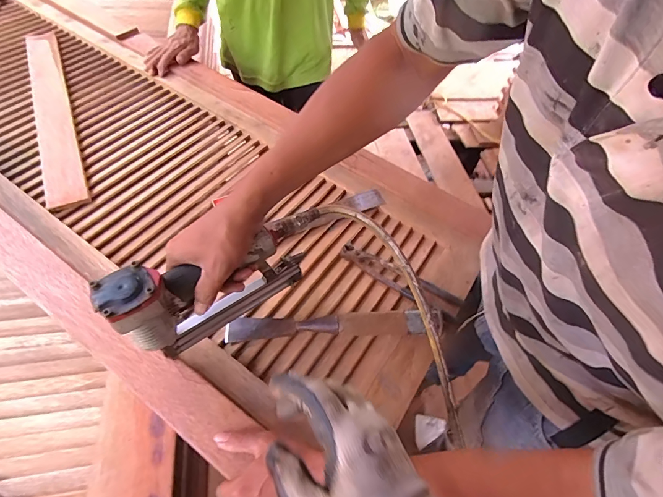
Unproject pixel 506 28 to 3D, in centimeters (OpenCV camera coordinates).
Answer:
(15.1, -19.0, 30.5)

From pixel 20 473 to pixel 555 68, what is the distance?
2.403ft

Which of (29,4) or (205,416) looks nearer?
(205,416)

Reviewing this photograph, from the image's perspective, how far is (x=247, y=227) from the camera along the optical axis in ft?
1.257

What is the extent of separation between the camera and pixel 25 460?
0.480m

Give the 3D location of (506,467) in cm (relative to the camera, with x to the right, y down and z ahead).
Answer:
(13.2, 16.5, 26.7)

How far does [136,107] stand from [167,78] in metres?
0.112

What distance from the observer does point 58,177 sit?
0.658 m

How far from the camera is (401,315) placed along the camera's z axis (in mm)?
534

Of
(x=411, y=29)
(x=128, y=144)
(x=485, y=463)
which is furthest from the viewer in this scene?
(x=128, y=144)

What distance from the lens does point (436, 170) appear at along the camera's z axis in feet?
6.840

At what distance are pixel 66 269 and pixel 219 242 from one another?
0.346 m

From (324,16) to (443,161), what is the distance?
135.8 centimetres

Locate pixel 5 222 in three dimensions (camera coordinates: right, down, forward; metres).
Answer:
(-0.535, -0.042, 0.582)

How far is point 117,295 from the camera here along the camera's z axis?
1.117ft

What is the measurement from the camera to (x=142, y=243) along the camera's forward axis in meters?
0.615

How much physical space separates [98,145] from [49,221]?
215 millimetres

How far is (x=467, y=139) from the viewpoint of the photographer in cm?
215.5

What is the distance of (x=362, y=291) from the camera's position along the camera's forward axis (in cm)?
59.2

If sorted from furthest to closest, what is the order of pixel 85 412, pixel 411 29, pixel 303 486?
pixel 85 412 → pixel 411 29 → pixel 303 486

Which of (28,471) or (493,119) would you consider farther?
(493,119)

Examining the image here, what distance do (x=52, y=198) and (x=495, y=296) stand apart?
0.771 m

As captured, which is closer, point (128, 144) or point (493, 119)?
point (128, 144)
